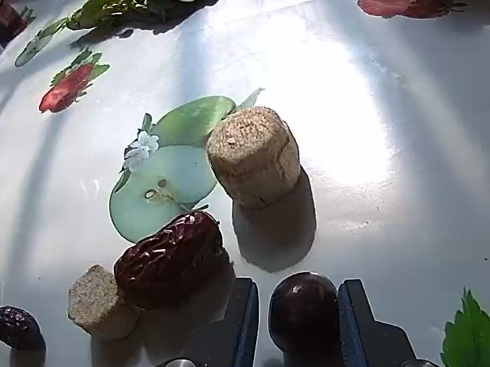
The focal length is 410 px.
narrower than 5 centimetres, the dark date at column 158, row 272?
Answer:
yes
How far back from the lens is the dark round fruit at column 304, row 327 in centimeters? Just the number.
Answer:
11.6
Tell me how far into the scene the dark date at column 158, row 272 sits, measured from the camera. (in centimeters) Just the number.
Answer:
13.6
